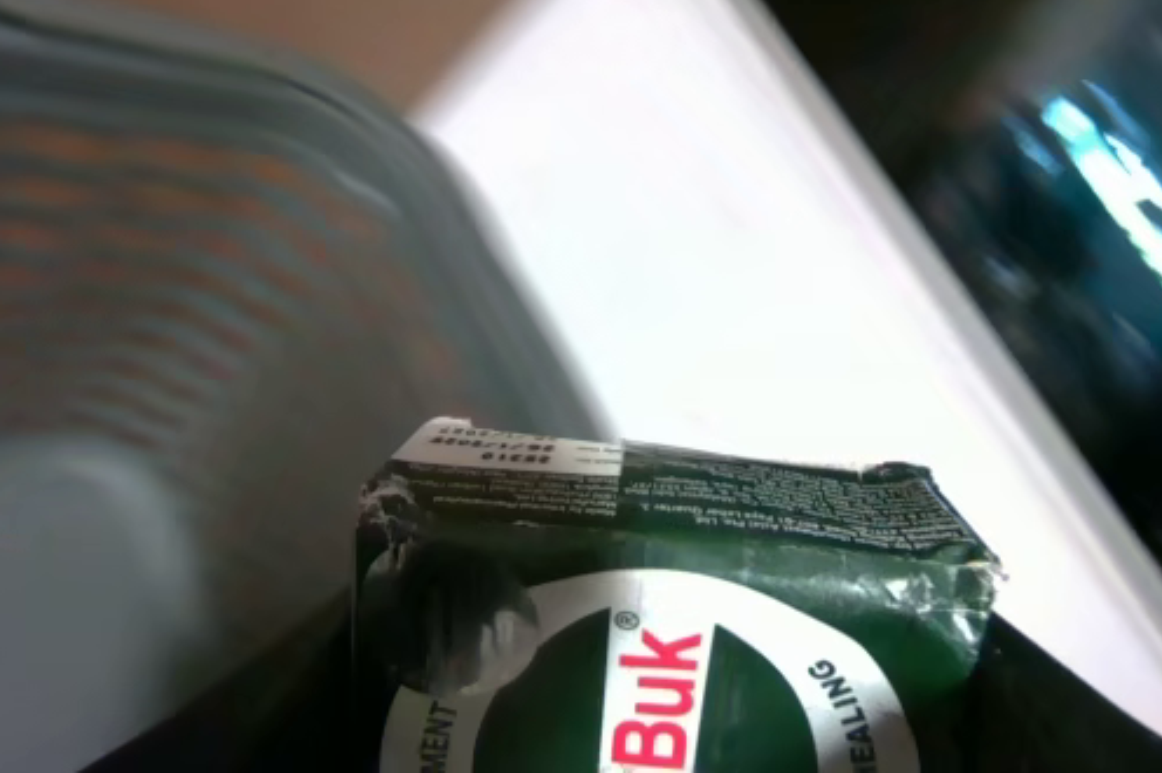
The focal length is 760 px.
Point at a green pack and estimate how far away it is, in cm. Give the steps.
Pixel: (650, 607)
Endpoints: (354, 596), (992, 596)
Span in pixels = 992 − 354 = 638 px
Physical span ≈ 6.5 cm
Distance from the camera = focal length × physical span / span in pixels = 760 × 6.5 / 638 = 7.7 cm
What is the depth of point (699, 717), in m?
0.080
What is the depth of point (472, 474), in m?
0.085
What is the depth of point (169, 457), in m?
0.405
